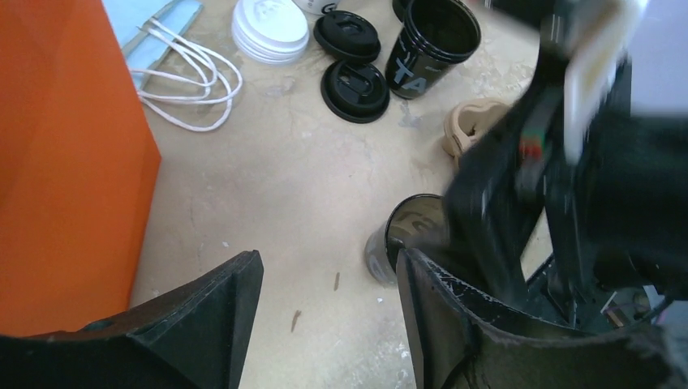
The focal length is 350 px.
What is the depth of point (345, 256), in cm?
36.7
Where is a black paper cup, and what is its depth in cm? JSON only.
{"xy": [438, 40], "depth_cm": 40.1}
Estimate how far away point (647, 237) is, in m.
0.123
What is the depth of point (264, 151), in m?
0.377
